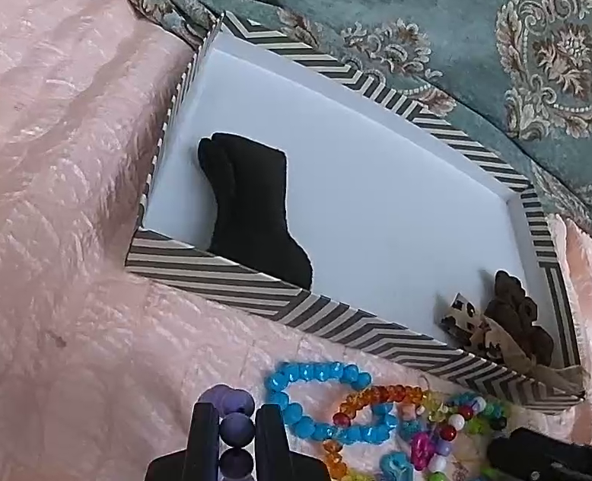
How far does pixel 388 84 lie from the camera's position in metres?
0.43

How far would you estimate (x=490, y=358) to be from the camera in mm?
267

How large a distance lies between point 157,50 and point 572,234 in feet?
1.56

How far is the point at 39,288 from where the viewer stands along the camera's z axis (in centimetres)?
16.9

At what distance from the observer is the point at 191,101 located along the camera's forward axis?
0.30m

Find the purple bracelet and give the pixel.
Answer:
[236, 447]

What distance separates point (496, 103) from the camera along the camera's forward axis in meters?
0.47

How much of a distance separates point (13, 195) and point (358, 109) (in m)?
0.29

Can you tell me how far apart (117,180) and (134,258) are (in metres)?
0.05

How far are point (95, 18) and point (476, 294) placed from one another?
0.37m

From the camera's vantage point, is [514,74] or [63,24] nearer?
[63,24]

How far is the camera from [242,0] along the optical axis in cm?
40.2

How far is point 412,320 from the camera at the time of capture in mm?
287

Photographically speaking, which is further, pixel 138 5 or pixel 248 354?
pixel 138 5

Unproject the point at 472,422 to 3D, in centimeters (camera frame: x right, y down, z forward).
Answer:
(11.2, 10.7, 26.0)

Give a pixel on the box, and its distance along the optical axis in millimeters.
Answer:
(316,299), 212 millimeters

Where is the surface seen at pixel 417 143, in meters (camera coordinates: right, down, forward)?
(0.111, -0.089, 0.411)

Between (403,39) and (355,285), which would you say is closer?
(355,285)

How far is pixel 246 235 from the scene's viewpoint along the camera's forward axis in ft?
0.70
